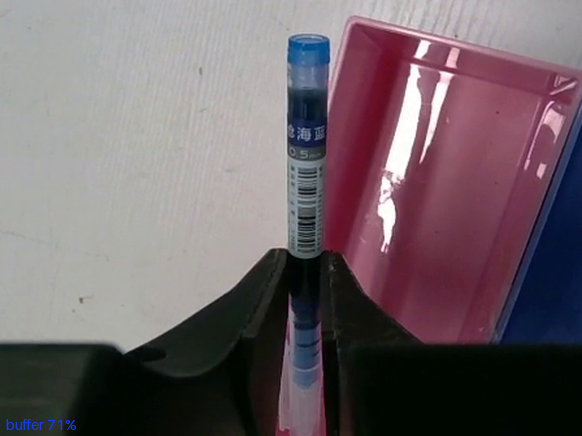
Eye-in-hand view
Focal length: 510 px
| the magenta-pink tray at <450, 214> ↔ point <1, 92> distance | 26.5 centimeters. |
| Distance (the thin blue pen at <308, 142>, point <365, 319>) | 4.4 centimeters. |
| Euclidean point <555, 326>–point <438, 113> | 10.6 centimeters. |
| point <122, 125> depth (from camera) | 28.1 centimeters. |
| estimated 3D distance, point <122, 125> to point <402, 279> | 17.0 centimeters. |
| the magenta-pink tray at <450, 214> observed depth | 22.4 centimeters. |
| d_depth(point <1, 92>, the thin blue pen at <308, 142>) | 19.2 centimeters. |
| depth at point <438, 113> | 21.9 centimeters. |
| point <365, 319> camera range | 9.2 centimeters. |
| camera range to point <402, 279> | 23.6 centimeters. |
